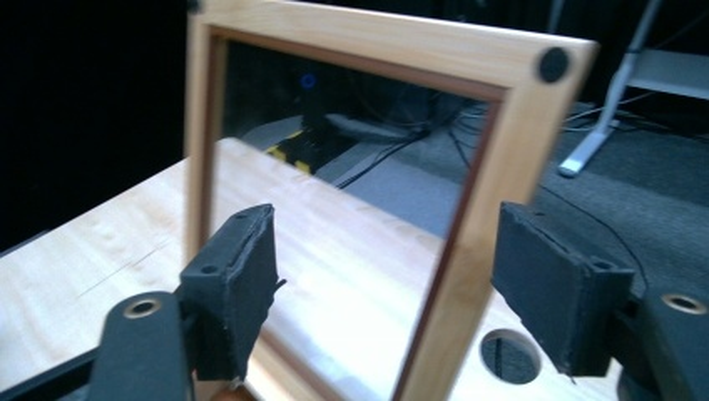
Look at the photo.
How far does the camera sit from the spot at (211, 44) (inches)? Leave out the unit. 9.0
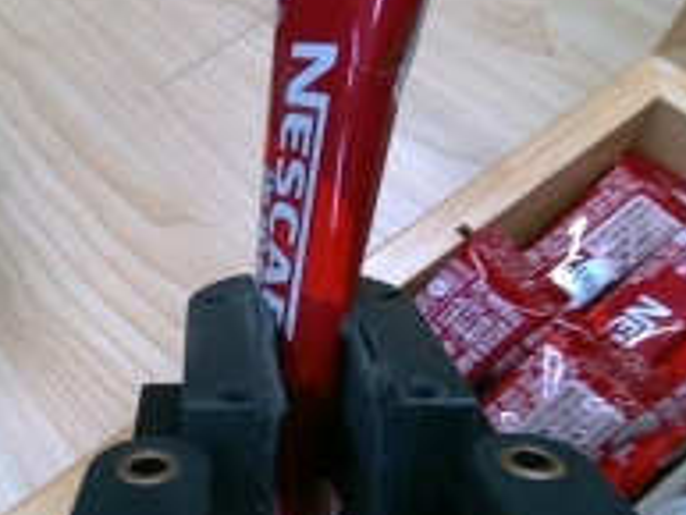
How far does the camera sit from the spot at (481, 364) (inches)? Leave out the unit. 7.0
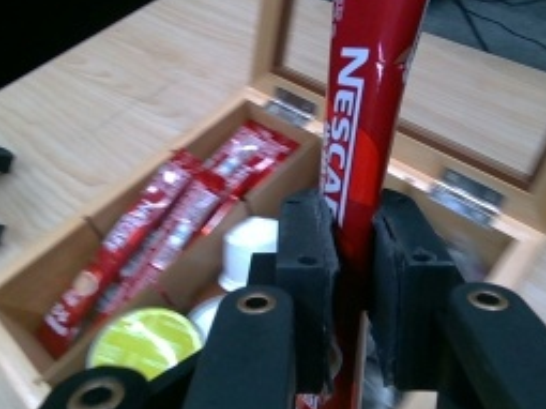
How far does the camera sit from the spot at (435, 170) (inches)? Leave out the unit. 10.5
